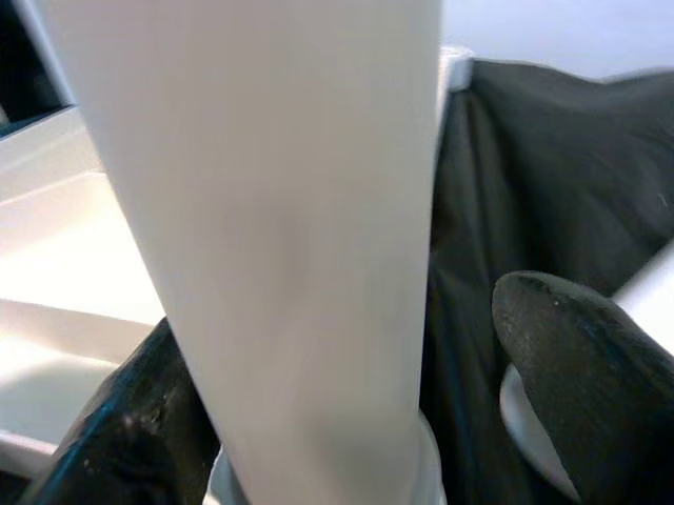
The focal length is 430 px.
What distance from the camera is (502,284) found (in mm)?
96

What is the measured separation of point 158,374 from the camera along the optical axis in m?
0.06

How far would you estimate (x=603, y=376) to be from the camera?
66 millimetres

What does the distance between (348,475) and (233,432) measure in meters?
0.02

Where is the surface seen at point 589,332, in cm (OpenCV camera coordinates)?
(4.0, 1.4, 6.8)

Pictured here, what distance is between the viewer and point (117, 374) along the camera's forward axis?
6.4 centimetres

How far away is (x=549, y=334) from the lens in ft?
0.25

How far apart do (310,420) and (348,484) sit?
0.02m

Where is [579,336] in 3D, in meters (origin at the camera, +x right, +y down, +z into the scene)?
(0.040, 0.015, 0.070)

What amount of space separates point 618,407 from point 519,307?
0.03 m

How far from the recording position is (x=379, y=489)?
0.08m

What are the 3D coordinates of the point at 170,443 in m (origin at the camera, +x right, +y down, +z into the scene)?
(-0.025, 0.029, 0.063)

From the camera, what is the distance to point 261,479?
2.81 inches

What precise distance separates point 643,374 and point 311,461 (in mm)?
52

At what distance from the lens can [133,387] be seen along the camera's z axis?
6.1 centimetres

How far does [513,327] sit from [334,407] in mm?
45

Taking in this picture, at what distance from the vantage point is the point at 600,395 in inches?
2.59
